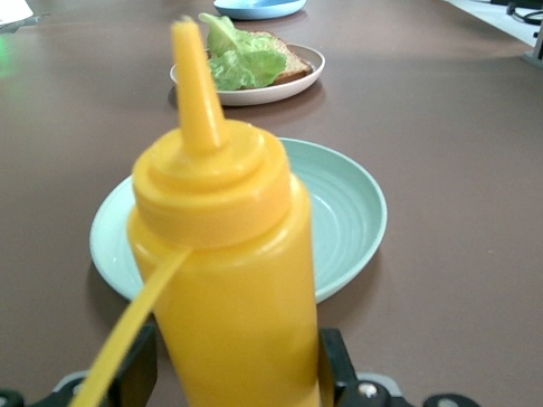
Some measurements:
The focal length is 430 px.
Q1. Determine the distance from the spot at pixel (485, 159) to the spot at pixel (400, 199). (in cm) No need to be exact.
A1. about 10 centimeters

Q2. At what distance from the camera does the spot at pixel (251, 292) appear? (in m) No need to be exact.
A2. about 0.10 meters

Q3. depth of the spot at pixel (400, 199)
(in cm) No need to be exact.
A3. about 34 centimeters

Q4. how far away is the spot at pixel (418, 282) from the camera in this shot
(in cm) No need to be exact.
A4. about 27 centimeters

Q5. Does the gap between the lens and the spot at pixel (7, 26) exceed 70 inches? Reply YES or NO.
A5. NO

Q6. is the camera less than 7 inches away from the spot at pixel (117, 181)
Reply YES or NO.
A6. NO

